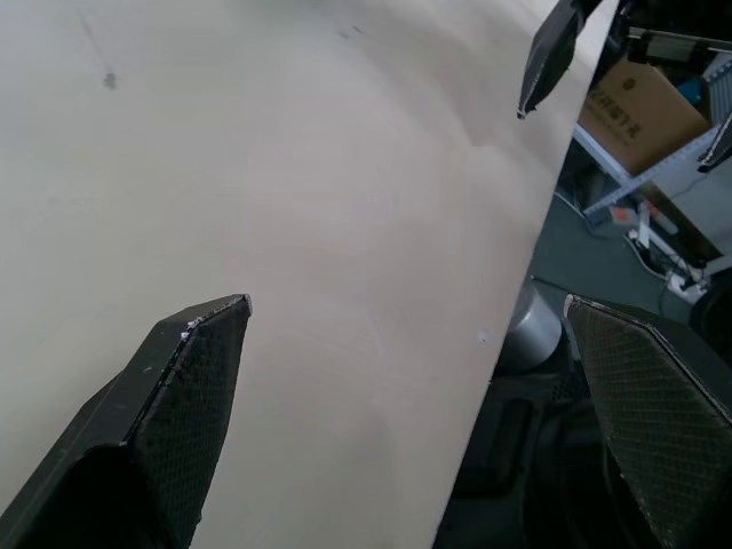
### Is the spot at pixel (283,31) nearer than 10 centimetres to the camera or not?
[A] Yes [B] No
B

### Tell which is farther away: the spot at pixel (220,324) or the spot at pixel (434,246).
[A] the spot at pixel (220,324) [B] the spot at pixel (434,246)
B

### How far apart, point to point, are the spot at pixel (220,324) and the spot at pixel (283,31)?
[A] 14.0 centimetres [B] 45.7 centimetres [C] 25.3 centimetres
A

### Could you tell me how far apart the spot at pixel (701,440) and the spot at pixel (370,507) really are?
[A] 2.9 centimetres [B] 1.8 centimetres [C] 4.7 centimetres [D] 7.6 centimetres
D

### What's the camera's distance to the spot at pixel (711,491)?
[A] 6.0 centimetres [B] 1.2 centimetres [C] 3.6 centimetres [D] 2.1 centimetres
A

